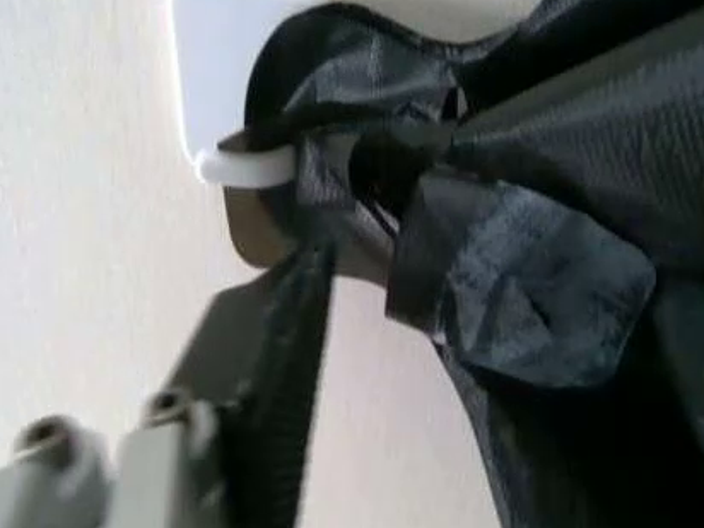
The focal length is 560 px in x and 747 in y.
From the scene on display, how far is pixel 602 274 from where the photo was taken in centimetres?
9.9

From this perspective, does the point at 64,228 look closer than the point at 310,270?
No

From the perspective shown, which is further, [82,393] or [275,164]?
[82,393]

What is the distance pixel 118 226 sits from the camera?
213mm

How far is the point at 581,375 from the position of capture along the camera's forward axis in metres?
0.101

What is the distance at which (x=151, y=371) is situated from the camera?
0.799 ft

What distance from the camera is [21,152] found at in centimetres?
21.1

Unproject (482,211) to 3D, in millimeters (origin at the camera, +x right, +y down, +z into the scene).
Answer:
(26, -8, 106)

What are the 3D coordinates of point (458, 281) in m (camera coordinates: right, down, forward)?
(0.021, 0.002, 0.109)

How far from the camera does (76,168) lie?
207 millimetres

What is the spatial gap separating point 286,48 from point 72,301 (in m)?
0.142

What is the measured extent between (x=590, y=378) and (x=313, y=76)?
0.084 meters

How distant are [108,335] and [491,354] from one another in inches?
7.22

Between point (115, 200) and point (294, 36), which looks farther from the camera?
point (115, 200)

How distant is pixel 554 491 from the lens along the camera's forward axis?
9.0 cm

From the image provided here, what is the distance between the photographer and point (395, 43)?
0.428 feet

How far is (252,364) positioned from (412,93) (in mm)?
63

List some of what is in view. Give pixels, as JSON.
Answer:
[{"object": "white hook", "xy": [245, 168]}]
